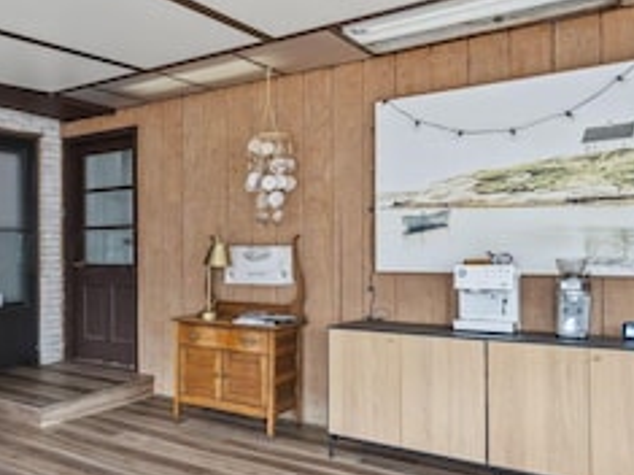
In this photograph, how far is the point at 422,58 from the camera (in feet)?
15.1

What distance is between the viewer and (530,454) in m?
3.77

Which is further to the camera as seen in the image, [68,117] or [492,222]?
[68,117]

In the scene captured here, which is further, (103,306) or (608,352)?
(103,306)

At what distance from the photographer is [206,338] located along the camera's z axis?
473 cm

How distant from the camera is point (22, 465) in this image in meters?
3.55

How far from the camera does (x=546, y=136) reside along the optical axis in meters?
4.23

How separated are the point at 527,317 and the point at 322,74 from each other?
83.8 inches

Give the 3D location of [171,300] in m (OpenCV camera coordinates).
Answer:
(-1.31, 0.55, 5.42)

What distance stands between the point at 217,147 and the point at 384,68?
1.43 m

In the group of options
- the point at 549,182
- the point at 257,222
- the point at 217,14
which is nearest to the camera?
the point at 217,14

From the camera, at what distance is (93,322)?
5913mm

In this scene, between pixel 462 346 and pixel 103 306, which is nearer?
pixel 462 346

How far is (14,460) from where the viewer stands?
363 cm

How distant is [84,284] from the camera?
5957mm

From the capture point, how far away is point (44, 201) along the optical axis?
5759 millimetres

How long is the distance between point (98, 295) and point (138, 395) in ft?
3.79

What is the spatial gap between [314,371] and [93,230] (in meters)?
2.61

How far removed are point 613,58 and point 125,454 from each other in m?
3.66

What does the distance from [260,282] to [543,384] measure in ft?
6.85

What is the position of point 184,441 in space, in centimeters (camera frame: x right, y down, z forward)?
(-95, 140, 430)

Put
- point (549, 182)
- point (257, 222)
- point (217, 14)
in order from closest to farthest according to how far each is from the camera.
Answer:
point (217, 14) → point (549, 182) → point (257, 222)

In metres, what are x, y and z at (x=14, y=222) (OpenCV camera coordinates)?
(-2.87, -0.14, 5.56)
